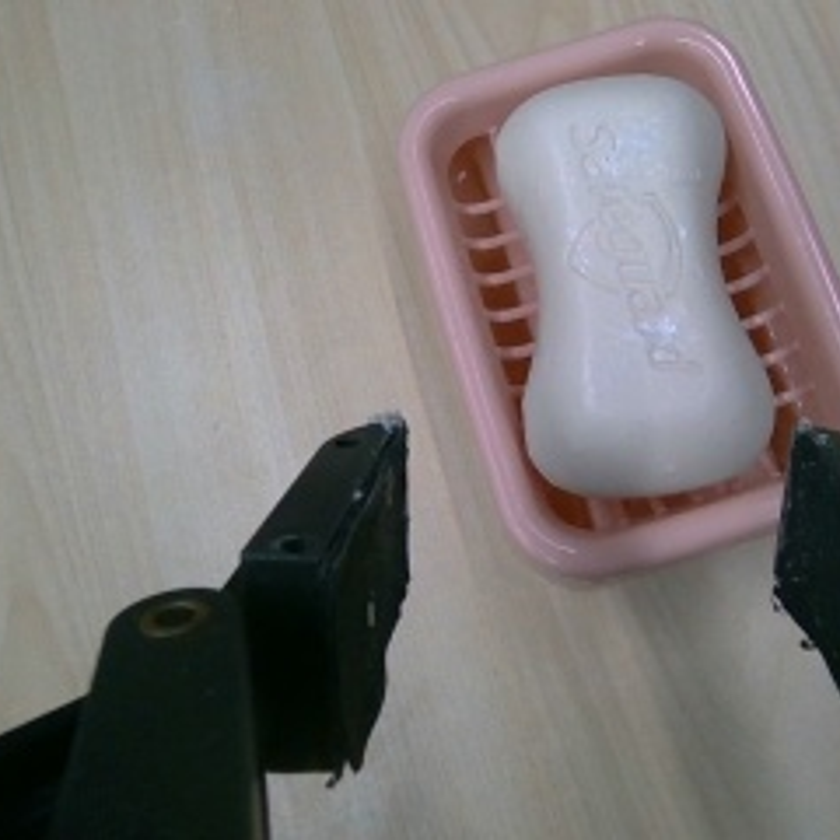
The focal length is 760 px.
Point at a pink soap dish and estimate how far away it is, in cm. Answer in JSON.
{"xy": [834, 372], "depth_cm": 16.2}
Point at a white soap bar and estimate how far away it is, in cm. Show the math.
Pixel: (628, 295)
Edge pixels: (607, 80), (659, 493)
Size in the image = √((659 − 607)² + (493 − 80)²) = 416 px
Real size ≈ 8.8 cm
Distance = focal length × real size / size in the image = 760 × 8.8 / 416 = 16.1 cm
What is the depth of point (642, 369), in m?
0.147
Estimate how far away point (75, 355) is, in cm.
20.7
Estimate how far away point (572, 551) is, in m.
0.155
